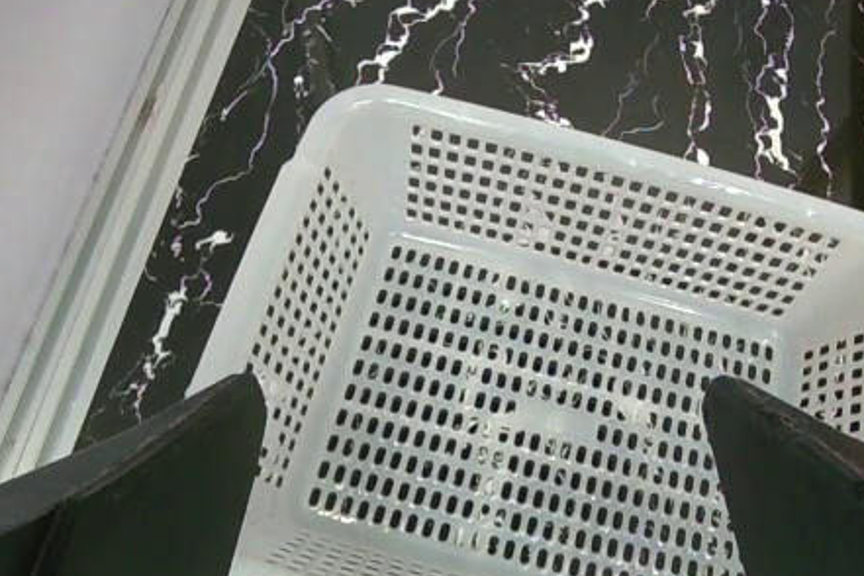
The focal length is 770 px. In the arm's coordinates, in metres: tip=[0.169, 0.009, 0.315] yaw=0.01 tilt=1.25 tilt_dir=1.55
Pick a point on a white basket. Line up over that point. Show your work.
White basket: at (486, 308)
Going straight down, the gripper lands at: (449, 531)
Gap right in the picture ≈ 0.019 m
Gap up in the picture ≈ 0.135 m
Picture right, in the arm's axes = (cos(yaw), sin(yaw)) = (cos(0.01), sin(0.01)) = (1.000, 0.010)
Picture up, in the arm's axes = (-sin(yaw), cos(yaw)) = (-0.010, 1.000)
Move = gap right × picture right + gap up × picture up = 0.019 × (1.000, 0.010) + 0.135 × (-0.010, 1.000) = (0.018, 0.135) m
Goal = tip + move = (0.169, 0.009) + (0.018, 0.135) = (0.187, 0.144) m
Length of the move = √(0.018² + 0.135²) = 0.136 m
Already lined up (within 0.02 m)? 0.136 ≥ 0.02, so no
